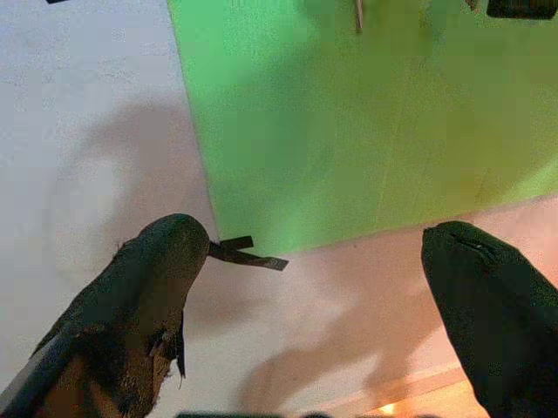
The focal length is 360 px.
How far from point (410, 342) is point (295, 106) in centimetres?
45.4

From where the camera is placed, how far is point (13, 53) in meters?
0.189

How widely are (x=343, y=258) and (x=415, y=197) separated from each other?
0.095 metres

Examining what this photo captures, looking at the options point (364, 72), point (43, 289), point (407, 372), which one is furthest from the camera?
point (407, 372)

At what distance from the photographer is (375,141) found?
0.289 metres

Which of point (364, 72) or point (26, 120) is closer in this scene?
point (26, 120)

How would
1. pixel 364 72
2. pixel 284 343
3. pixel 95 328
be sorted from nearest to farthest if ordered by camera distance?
1. pixel 95 328
2. pixel 364 72
3. pixel 284 343

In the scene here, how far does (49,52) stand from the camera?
0.193 meters

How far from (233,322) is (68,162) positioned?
0.238 meters

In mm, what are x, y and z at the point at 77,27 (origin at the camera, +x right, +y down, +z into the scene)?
(-110, -97, 190)

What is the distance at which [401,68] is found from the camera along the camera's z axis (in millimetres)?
253

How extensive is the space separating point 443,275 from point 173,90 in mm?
196

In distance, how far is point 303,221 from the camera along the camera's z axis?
1.063ft

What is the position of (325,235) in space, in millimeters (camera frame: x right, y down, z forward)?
(42, 26, 343)

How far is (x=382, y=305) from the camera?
45.5 centimetres

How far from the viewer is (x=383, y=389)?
63.3 cm

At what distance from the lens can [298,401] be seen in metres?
0.576

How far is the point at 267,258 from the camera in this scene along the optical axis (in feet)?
1.118

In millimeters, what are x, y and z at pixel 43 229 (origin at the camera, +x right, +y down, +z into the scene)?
(-175, 16, 259)

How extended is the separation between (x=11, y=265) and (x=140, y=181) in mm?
123

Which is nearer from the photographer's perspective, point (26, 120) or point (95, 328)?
point (95, 328)

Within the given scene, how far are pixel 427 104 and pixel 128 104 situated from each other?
219mm

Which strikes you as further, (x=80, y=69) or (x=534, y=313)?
(x=80, y=69)
